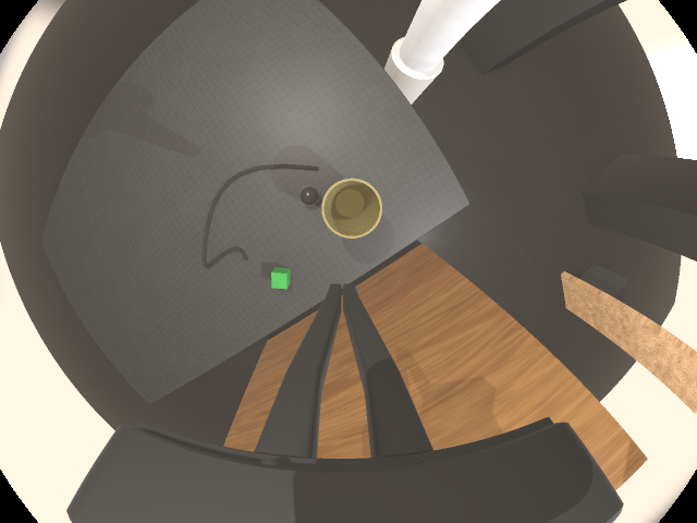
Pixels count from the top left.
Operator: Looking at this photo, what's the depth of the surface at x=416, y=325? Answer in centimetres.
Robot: around 75 cm
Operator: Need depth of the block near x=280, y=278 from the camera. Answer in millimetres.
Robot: around 400 mm
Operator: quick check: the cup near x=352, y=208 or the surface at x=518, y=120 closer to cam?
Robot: the cup near x=352, y=208
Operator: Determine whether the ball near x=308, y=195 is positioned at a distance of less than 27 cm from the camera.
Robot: no
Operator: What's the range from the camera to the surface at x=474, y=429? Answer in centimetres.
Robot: around 35 cm
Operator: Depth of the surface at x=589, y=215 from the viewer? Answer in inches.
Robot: around 48 in
